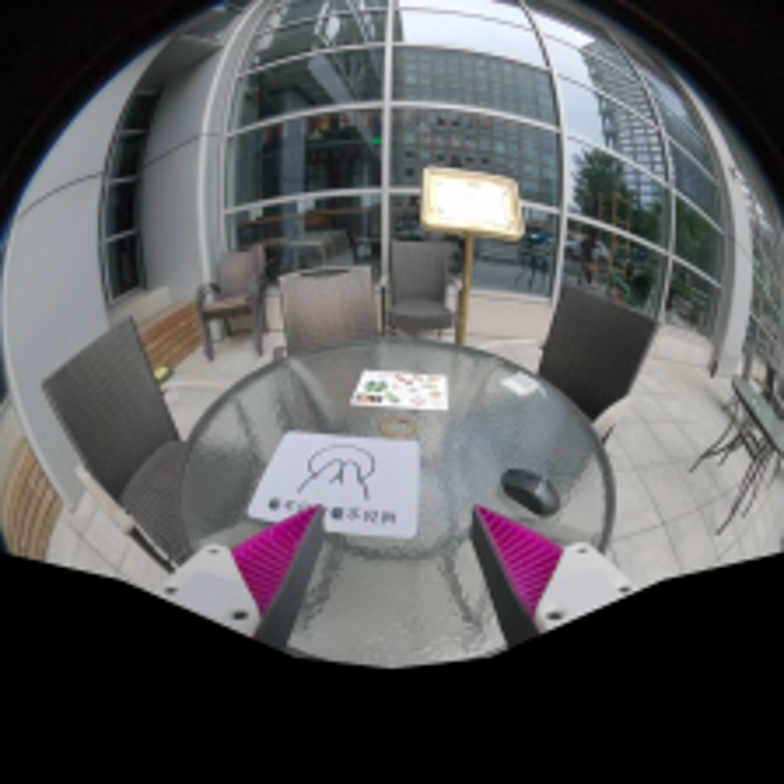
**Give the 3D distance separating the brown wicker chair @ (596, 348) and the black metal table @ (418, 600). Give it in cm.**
125.2 cm

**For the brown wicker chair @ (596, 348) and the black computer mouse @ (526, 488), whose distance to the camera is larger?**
The brown wicker chair

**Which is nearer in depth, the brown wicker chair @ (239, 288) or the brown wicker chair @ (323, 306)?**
The brown wicker chair @ (323, 306)

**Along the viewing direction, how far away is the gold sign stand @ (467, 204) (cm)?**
107.0 cm

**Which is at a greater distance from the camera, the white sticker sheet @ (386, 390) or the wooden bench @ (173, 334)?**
The wooden bench

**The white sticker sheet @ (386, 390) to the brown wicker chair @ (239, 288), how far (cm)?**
275.5 cm

